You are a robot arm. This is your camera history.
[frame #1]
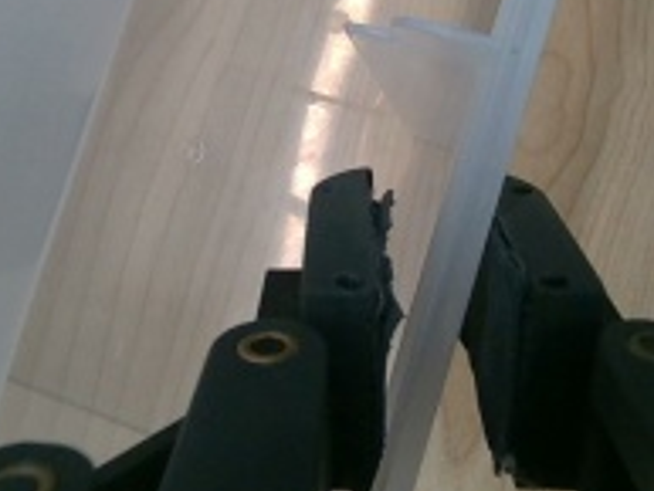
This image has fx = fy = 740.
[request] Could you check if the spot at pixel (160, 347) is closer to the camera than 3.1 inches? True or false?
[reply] false
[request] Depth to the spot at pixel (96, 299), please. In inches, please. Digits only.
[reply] 7.6
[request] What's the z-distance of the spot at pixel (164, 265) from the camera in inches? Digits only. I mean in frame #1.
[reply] 7.5
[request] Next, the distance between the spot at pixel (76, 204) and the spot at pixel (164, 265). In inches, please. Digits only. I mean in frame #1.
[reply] 1.2
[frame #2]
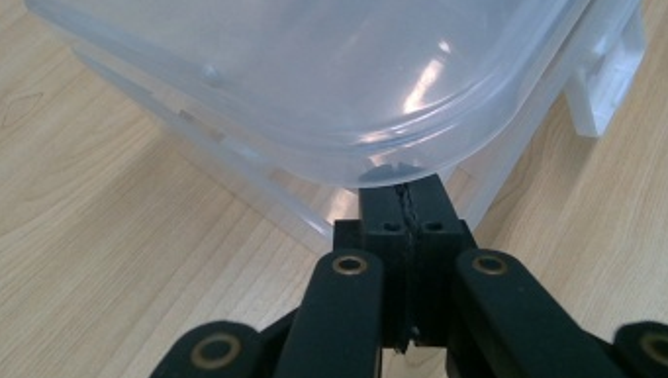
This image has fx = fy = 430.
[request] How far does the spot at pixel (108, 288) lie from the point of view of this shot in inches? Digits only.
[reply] 9.3
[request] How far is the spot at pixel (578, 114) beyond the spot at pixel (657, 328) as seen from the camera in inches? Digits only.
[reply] 5.8
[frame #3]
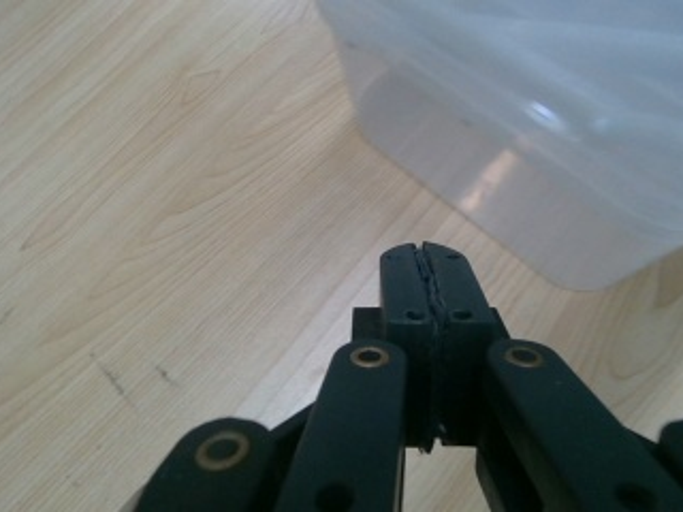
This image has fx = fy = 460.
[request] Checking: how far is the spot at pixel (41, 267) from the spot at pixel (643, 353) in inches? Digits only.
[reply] 12.5
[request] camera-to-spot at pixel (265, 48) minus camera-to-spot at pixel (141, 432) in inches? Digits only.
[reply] 2.6
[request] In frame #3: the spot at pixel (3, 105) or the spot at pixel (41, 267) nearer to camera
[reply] spot at pixel (41, 267)
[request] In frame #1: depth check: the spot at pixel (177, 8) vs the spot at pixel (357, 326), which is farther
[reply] spot at pixel (177, 8)
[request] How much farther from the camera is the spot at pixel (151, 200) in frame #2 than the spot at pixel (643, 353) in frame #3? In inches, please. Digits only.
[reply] 1.8
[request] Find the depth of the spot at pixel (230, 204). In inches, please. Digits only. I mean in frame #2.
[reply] 9.9
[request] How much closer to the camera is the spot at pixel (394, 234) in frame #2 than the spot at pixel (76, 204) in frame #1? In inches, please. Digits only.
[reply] 4.5
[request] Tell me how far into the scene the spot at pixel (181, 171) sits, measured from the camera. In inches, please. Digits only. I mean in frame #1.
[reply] 7.5
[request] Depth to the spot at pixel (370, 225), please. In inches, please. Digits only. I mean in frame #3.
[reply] 9.8
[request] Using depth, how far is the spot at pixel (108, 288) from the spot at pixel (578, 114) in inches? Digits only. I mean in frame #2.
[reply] 10.3
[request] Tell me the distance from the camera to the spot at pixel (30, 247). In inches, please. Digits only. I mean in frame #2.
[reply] 9.7
